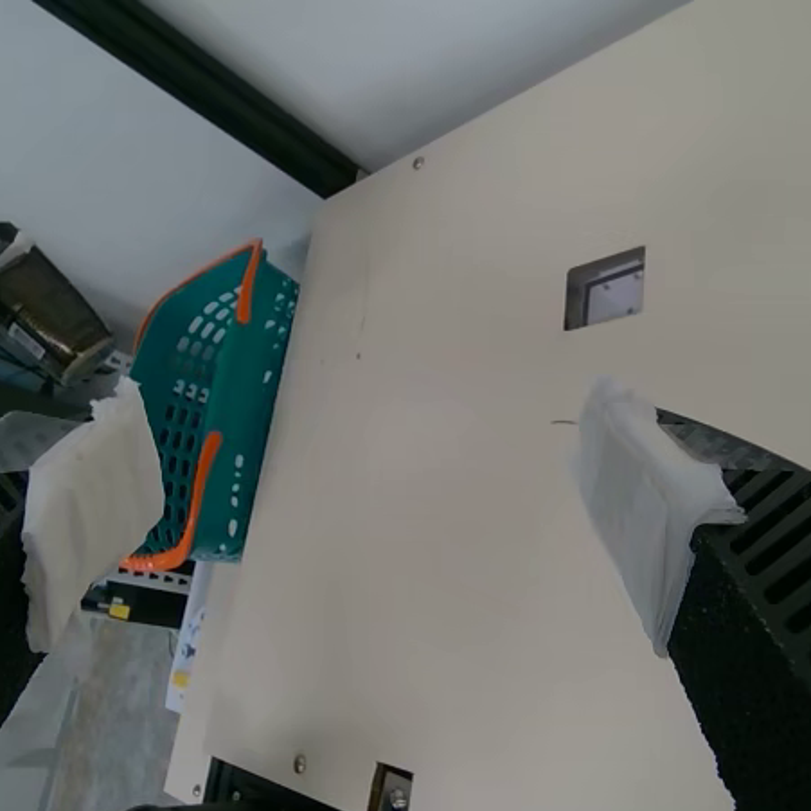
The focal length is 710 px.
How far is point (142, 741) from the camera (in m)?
2.150
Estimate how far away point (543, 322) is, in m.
0.516
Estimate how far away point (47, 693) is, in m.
2.578
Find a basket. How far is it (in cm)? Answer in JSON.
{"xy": [223, 387], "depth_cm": 72.0}
